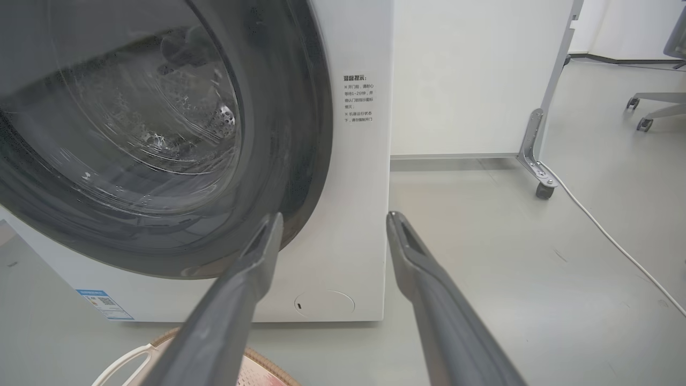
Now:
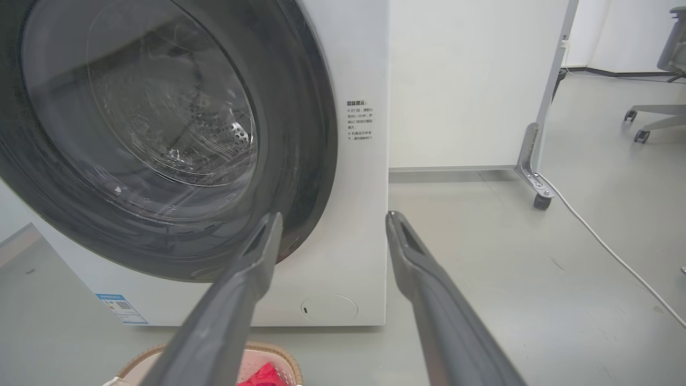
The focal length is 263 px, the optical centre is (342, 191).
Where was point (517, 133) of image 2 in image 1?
[521, 119]
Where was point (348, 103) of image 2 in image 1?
[345, 78]
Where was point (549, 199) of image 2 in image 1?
[551, 188]
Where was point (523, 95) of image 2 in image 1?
[528, 79]
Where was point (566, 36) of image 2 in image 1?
[576, 16]
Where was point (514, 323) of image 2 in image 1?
[517, 317]
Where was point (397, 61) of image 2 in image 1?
[397, 41]
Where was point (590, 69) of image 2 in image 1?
[592, 56]
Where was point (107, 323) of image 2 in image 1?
[93, 318]
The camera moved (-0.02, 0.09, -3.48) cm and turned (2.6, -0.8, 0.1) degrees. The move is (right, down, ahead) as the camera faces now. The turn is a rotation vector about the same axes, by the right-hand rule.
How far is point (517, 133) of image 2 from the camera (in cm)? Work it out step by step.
Same point in image 1: (521, 119)
Lens distortion: small
With the camera's turn undone = (521, 119) rotated by (-2.6, 0.8, -0.1) degrees = (524, 131)
Disparity in x = 524 - 517 = 7 px, too small to triangulate
Depth by eye: about 86.4 cm
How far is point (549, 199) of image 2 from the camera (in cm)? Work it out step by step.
Same point in image 1: (551, 188)
Lens distortion: small
With the camera's turn undone = (551, 188) rotated by (-2.6, 0.8, -0.1) degrees = (557, 200)
Disparity in x = 557 - 549 = 8 px, too small to triangulate
Depth by eye: about 79.2 cm
